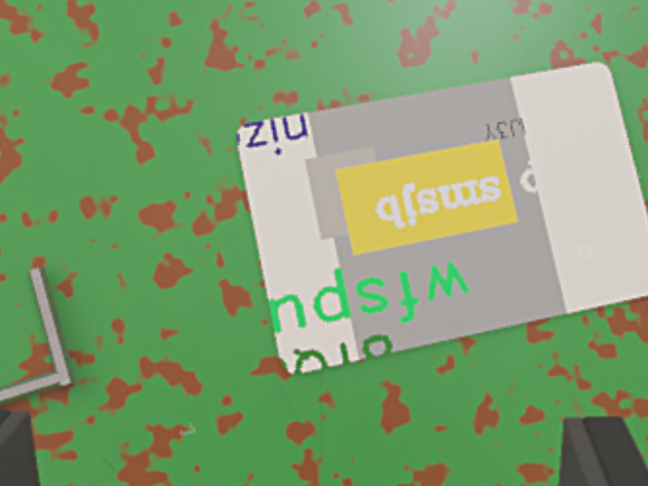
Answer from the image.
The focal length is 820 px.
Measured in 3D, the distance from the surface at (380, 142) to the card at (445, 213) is 2.1 cm.
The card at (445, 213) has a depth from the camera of 17.6 cm.
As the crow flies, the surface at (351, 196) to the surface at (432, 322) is 3.2 cm.
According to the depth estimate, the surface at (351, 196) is 17.6 cm from the camera.
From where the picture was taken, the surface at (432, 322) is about 17.3 cm away.
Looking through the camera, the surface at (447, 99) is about 17.9 cm away.
